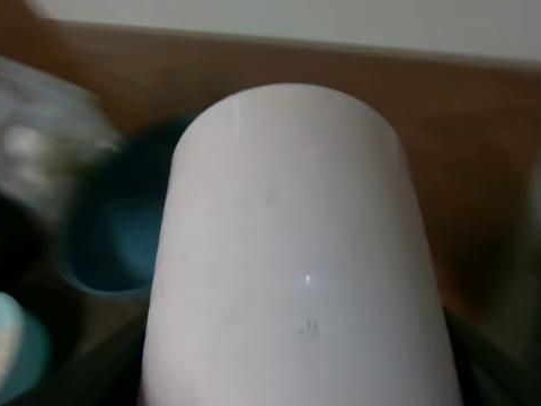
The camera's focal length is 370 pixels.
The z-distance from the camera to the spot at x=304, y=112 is 8 centimeters.
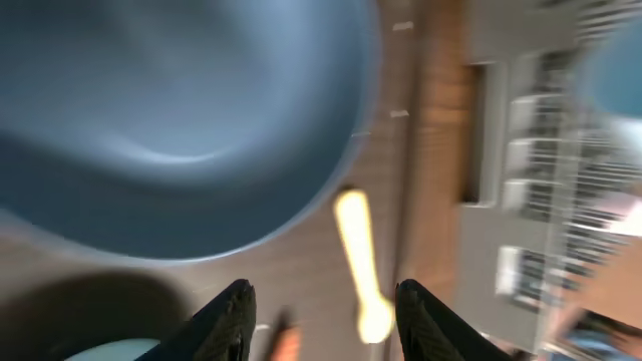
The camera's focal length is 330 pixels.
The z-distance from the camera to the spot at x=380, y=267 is 31 centimeters.
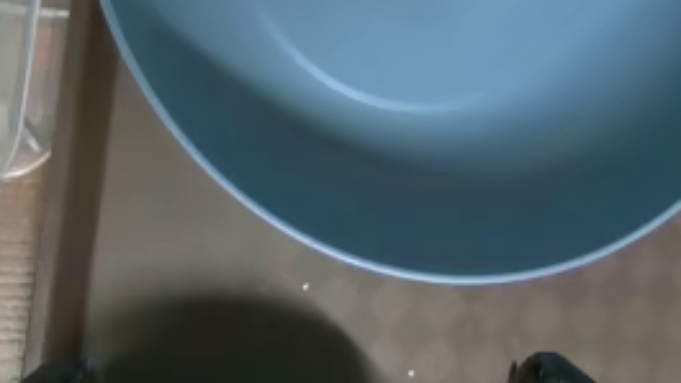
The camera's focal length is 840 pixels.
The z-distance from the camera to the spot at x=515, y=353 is 28 centimeters.
